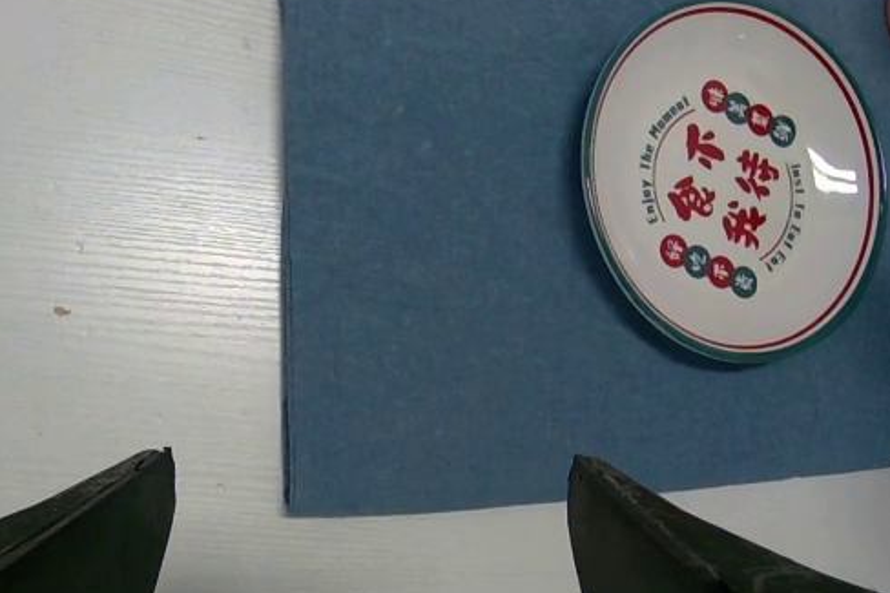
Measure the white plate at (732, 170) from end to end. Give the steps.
Real size ≈ 19.6 cm
Opposite edges: (673, 12), (793, 348)
Size in the image = √((793 - 673)² + (348 - 12)²) = 357 px
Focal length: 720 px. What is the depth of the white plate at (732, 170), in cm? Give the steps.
Depth = focal length · real size / size in the image = 720 · 19.6 / 357 = 39.5 cm
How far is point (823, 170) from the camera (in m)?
0.418
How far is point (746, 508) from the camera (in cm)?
40.6
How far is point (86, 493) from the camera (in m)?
0.117
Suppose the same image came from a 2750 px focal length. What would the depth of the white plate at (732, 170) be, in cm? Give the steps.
Depth = focal length · real size / size in the image = 2750 · 19.6 / 357 = 151.0 cm
